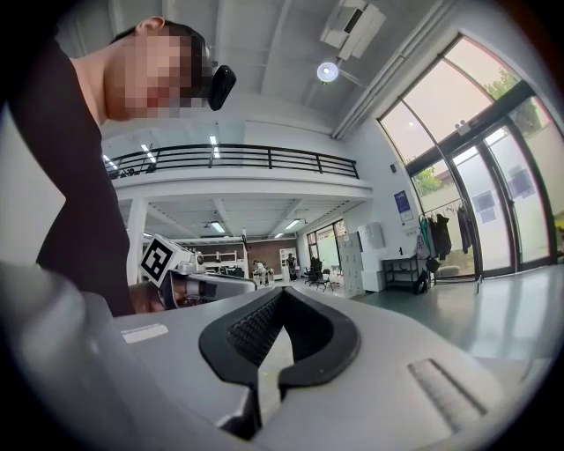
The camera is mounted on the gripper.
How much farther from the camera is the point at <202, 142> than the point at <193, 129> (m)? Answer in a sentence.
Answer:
The point at <202, 142> sits 0.69 metres further back.
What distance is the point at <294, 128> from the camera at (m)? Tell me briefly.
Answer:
3.65 metres or so.
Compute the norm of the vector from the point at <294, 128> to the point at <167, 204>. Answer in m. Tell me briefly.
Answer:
4.26 metres or so.
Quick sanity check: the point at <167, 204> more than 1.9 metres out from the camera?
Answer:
yes
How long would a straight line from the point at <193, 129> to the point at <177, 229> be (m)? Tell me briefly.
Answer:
Somewhere around 3.90 metres.
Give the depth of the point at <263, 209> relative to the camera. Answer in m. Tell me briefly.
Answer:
3.90 metres, roughly.
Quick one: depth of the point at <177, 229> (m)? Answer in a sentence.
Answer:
It's about 4.19 metres away.
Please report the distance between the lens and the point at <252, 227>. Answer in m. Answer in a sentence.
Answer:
That's 5.14 metres.
